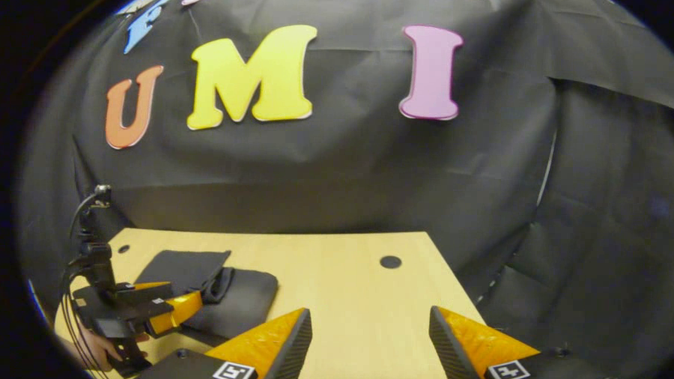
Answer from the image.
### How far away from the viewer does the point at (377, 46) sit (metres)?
0.495 m

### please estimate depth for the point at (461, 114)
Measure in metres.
0.531 m

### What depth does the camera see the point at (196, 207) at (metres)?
0.680 m

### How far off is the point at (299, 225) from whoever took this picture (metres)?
0.684 m

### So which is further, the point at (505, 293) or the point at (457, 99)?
The point at (505, 293)

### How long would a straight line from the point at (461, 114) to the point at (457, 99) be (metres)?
0.046 m

